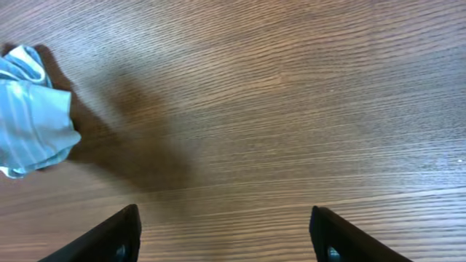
What's the remaining forward stroke to the garment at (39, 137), in metres?
0.144 metres

Which way should I jog the tool to line it up with the garment, left or right?
left

